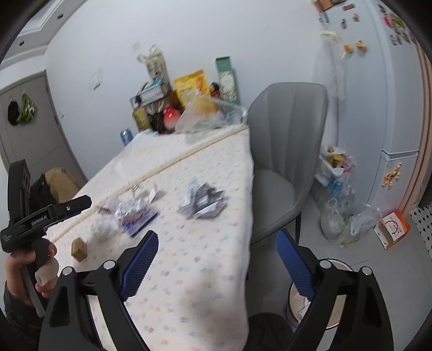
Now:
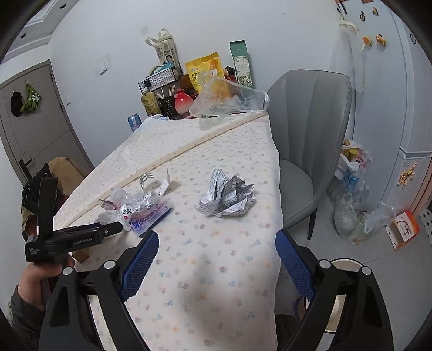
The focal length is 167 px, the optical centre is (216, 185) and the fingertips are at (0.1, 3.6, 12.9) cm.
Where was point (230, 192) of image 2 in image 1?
[203, 196]
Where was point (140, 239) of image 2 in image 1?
[133, 238]
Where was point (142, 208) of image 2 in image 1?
[133, 212]
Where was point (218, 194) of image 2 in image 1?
[193, 199]
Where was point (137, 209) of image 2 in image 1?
[128, 212]
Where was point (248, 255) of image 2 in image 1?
[218, 248]
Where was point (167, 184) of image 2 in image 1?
[154, 193]
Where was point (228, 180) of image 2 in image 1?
[200, 186]
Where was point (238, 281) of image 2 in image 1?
[210, 271]
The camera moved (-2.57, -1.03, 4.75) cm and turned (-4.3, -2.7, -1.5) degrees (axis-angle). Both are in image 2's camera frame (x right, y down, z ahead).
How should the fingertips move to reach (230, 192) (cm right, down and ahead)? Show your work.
In image 1: (203, 196)
Lens distortion: small
Without the rotation = (203, 196) rotated by (4.3, 2.7, 1.5) degrees = (211, 183)
Parallax in x = 211 - 230 = -19 px
Pixels from centre = 211 - 216 = -5 px
Depth = (focal length * move right - pixels from centre * move ahead) / parallax = (167 * (-2.57) - (-5) * 4.75) / (-19) = (-429.19 - (-23.75)) / (-19) = -405.44 / (-19) = 21.3 cm
Right of the camera = (x - centre x) * depth / focal length = (230 - 216) * 21.3 / 167 = 1.8 cm
Down from the camera = (y - centre y) * depth / focal length = (192 - 185) * 21.3 / 167 = 0.9 cm
From the fingertips = (right, down, depth) - fingertips = (1.8, 0.9, 21.3) - (0.1, 3.6, 12.9) = (1.7, -2.7, 8.4) cm
Would closing now pinch that exact spot? no
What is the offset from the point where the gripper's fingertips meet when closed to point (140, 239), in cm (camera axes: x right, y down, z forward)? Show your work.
In image 1: (133, 238)
Lens distortion: too large to triangulate
Estimated depth: about 23.5 cm
Right of the camera: about -12.1 cm
Down from the camera: about 8.5 cm
From the fingertips = (right, down, depth) - fingertips = (-12.1, 8.5, 23.5) - (0.1, 3.6, 12.9) = (-12.2, 4.9, 10.6) cm
Would closing now pinch that exact spot? no
